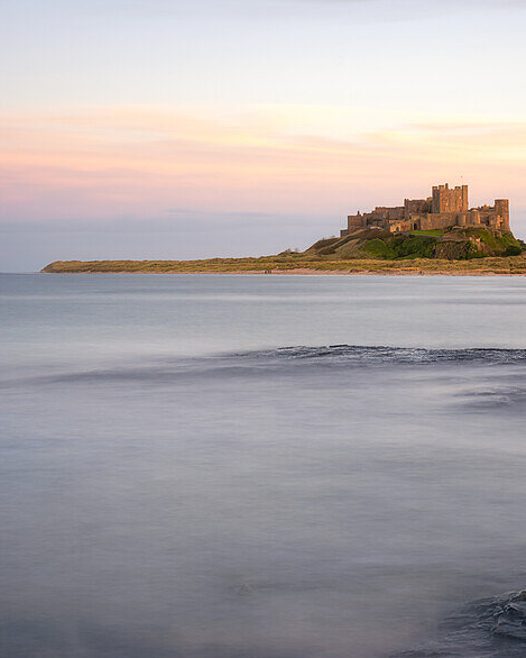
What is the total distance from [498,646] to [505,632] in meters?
0.19

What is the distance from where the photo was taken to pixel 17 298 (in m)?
78.9

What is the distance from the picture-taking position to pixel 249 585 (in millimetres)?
6382

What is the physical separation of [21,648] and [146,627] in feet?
2.36

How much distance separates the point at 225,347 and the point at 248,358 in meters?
4.55

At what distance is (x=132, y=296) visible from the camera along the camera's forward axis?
8041 cm

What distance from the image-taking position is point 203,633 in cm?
553

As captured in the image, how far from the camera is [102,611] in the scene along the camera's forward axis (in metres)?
6.05

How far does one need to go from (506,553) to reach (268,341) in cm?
2477

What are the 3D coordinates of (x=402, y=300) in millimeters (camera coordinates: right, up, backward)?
(9922, 2017, -64782)

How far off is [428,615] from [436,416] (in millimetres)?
8653

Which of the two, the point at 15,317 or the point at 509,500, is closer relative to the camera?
the point at 509,500

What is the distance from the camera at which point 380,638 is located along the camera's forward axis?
5232 mm

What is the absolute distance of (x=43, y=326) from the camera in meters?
42.1

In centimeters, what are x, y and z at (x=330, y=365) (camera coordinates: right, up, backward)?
(165, -89, -2231)

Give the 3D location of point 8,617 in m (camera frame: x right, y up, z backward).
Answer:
(-1.60, -1.82, -6.02)

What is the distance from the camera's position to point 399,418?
14.0m

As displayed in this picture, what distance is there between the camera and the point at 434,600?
585 cm

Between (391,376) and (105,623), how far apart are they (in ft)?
47.1
